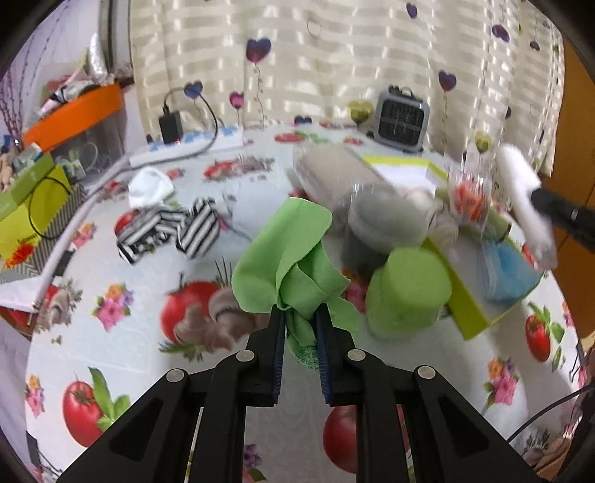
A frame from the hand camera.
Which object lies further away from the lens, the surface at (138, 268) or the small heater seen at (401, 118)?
The small heater seen at (401, 118).

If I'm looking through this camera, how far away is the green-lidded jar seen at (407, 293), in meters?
That's 0.13 meters.

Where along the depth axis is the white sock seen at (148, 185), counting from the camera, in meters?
It's about 0.25 meters away.

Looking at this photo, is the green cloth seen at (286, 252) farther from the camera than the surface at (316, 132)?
No

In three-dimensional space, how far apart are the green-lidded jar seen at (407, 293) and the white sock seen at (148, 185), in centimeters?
Roughly 31 centimeters in a straight line.

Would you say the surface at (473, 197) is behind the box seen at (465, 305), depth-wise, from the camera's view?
Yes

